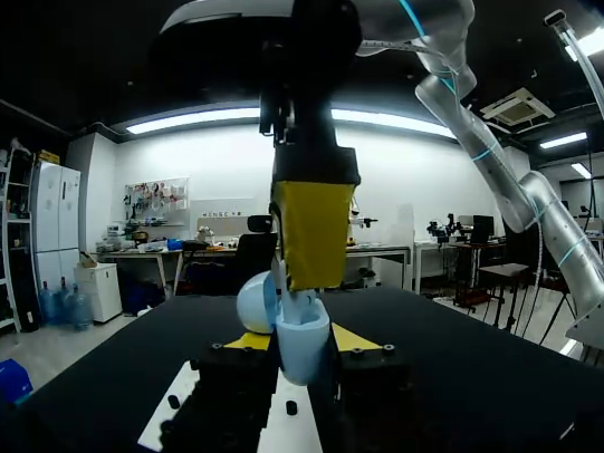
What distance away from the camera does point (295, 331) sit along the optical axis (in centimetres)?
8.6

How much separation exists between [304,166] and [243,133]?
343.4cm

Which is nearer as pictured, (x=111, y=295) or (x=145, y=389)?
(x=145, y=389)

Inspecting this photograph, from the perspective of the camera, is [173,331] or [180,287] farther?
[180,287]

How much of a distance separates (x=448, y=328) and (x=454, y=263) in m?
3.522

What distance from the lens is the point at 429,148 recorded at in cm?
337.0

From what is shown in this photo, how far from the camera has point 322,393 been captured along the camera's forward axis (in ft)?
0.692

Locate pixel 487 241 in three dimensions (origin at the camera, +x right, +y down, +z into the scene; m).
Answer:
(2.260, 0.155, 2.222)

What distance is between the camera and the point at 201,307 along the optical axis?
1.699ft

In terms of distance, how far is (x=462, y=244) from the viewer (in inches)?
89.05

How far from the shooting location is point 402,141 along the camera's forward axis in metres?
3.336

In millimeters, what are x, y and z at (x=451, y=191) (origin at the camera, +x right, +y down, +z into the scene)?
(2483, -615, 3331)

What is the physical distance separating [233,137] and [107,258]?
2468mm

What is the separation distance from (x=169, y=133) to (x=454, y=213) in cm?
473.3

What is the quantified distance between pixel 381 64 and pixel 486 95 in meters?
1.944

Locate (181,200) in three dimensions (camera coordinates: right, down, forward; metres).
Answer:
(-1.667, -0.377, 2.951)

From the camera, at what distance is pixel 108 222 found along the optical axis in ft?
9.075

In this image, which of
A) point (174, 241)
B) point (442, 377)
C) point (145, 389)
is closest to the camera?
point (145, 389)

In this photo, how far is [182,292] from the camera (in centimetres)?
239.8

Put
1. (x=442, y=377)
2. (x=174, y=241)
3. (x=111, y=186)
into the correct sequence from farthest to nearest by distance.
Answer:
(x=111, y=186) → (x=174, y=241) → (x=442, y=377)

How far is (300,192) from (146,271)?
3.403 m

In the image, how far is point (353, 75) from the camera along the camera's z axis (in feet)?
9.253

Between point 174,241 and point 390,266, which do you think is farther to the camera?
point 390,266
